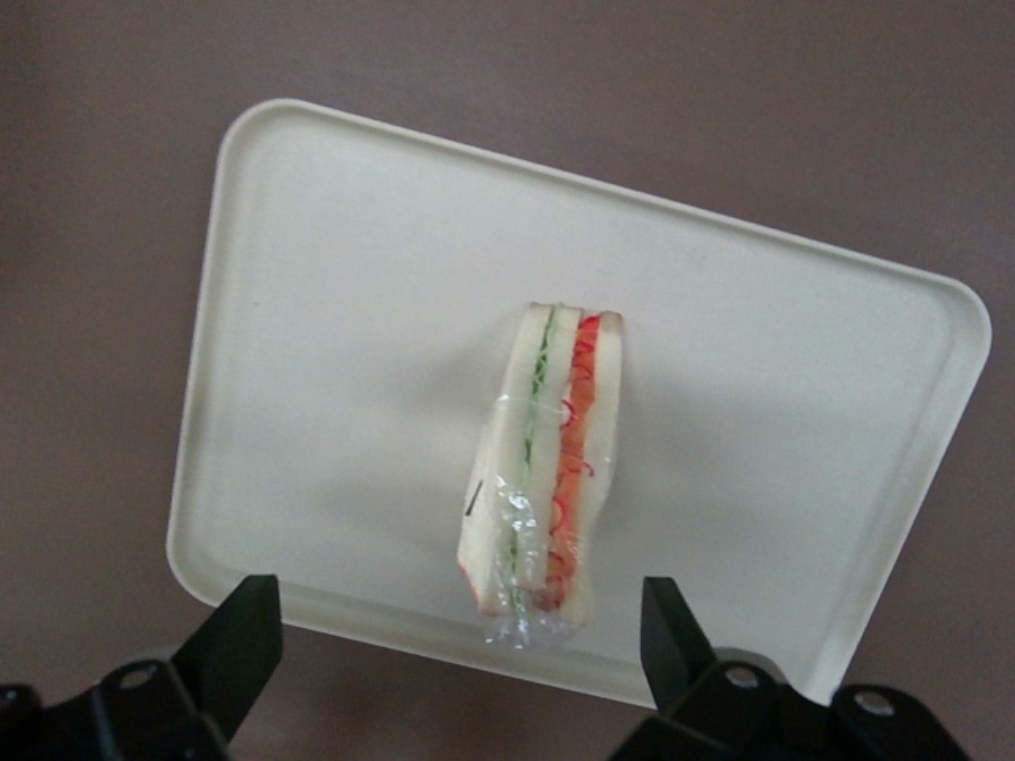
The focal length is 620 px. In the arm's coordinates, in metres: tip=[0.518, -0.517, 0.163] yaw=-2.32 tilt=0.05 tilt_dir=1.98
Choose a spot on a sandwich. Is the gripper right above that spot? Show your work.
Sandwich: pixel (547, 478)
Going straight down, the gripper lands at: (484, 475)
Error right in the image ≈ 0.025 m
Error up in the image ≈ 0.000 m
Image right, in the arm's axes = (cos(yaw), sin(yaw)) = (cos(-2.32), sin(-2.32)) = (-0.681, -0.732)
Image up, in the arm's axes = (-sin(yaw), cos(yaw)) = (0.732, -0.681)
Move = error right × image right + error up × image up = 0.025 × (-0.681, -0.732) + 0.000 × (0.732, -0.681) = (-0.017, -0.018) m
Goal = tip + move = (0.518, -0.517) + (-0.017, -0.018) = (0.501, -0.535) m
Distance to move = √((-0.017)² + (-0.018)²) = 0.025 m
Lined up (within 0.02 m)? 0.025 ≥ 0.02, so no
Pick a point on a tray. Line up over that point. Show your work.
Tray: pixel (348, 316)
Going straight down, the gripper lands at: (484, 475)
Error right in the image ≈ -0.071 m
Error up in the image ≈ 0.057 m
Image right, in the arm's axes = (cos(yaw), sin(yaw)) = (cos(-2.32), sin(-2.32)) = (-0.681, -0.732)
Image up, in the arm's axes = (-sin(yaw), cos(yaw)) = (0.732, -0.681)
Move = error right × image right + error up × image up = -0.071 × (-0.681, -0.732) + 0.057 × (0.732, -0.681) = (0.090, 0.013) m
Goal = tip + move = (0.518, -0.517) + (0.090, 0.013) = (0.608, -0.504) m
Distance to move = √(0.090² + 0.013²) = 0.091 m
Already lined up (within 0.02 m)? 0.091 ≥ 0.02, so no
